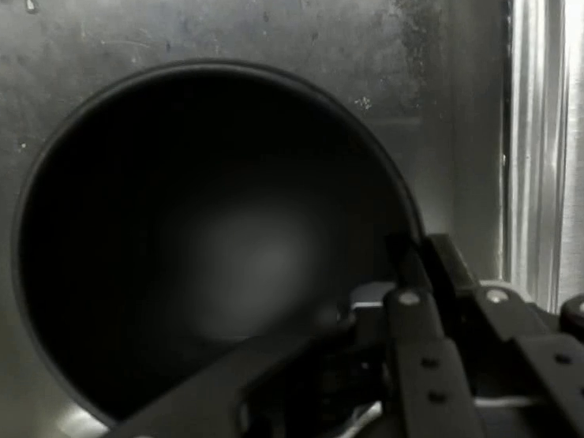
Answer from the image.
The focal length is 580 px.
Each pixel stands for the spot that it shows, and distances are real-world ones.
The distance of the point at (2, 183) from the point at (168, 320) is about 28.6 centimetres.
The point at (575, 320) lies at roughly 11.7 centimetres from the camera.
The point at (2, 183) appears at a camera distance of 43.9 centimetres.
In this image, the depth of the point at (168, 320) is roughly 21.7 centimetres.
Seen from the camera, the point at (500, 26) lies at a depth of 25.9 centimetres.
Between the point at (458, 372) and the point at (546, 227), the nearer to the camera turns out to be the point at (458, 372).
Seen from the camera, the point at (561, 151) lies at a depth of 26.9 centimetres.
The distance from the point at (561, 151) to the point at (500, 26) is 6.5 centimetres.
